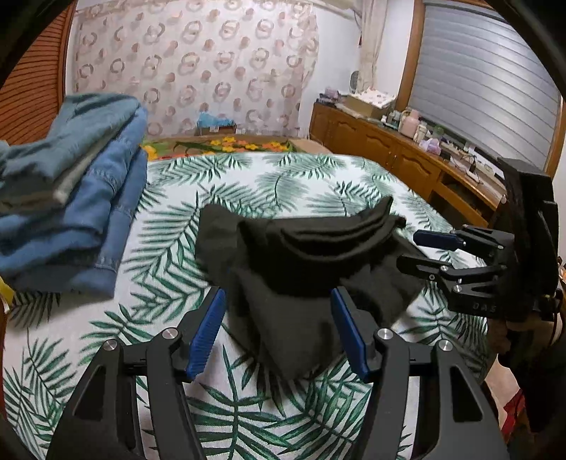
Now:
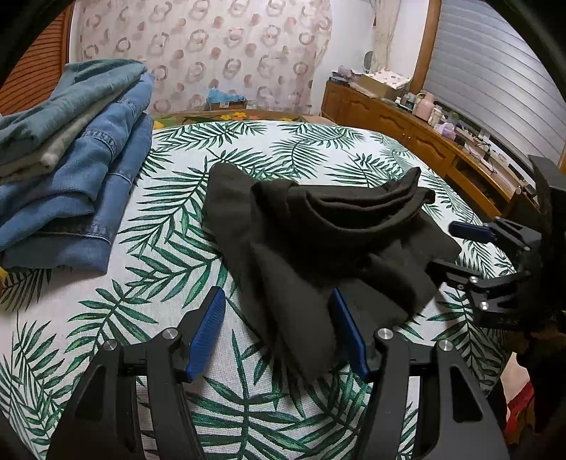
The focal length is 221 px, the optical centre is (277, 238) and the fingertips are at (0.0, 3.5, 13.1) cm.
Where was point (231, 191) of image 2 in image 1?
[220, 229]
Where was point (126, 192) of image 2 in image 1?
[127, 226]
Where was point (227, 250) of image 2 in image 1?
[217, 279]
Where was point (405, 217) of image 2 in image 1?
[376, 243]
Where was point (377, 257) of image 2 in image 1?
[347, 280]
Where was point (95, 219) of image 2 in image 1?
[102, 251]
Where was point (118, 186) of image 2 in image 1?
[120, 221]
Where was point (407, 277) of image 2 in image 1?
[376, 297]
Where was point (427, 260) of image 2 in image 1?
[399, 277]
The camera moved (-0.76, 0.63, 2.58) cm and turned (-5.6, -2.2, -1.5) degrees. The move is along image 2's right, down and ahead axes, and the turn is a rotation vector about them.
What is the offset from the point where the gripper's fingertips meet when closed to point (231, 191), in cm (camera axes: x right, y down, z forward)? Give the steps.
Same point in image 1: (220, 229)
Lens distortion: small
With the camera's turn undone = (220, 229) rotated by (5.6, 2.2, 1.5) degrees = (229, 206)
Disparity in y = 206 - 191 = 15 px
Pixels from centre = 206 - 238 = -32 px
Depth = (focal length · move down - pixels from centre · move ahead) / disparity = (221 · 0.63 - (-32) · 2.58) / 15 = (139.23 - (-82.56)) / 15 = 221.79 / 15 = 14.8 cm
Right of the camera = (x - centre x) · depth / focal length = (231 - 277) · 14.8 / 221 = -3.1 cm
Down from the camera = (y - centre y) · depth / focal length = (191 - 238) · 14.8 / 221 = -3.1 cm
Offset = (right, down, depth) - fingertips = (-3.1, -3.1, 14.8) - (0.0, 3.5, 13.1) = (-3.1, -6.6, 1.7) cm
Between the fingers? no
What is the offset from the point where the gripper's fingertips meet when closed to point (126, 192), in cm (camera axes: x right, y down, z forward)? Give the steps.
Same point in image 1: (127, 226)
Lens distortion: large, but it has little effect on this depth
With the camera's turn undone = (127, 226) rotated by (5.6, 2.2, 1.5) degrees = (138, 201)
Disparity in x = 138 - 126 = 12 px
Pixels from centre = 138 - 277 = -139 px
Depth = (focal length · move right - pixels from centre · move ahead) / disparity = (221 · (-0.76) - (-139) · 2.58) / 12 = (-167.96 - (-358.62)) / 12 = 190.66 / 12 = 15.9 cm
Right of the camera ≈ -13.4 cm
Down from the camera ≈ -4.1 cm
Offset = (right, down, depth) - fingertips = (-13.4, -4.1, 15.9) - (0.0, 3.5, 13.1) = (-13.4, -7.6, 2.8) cm
Between the fingers? no
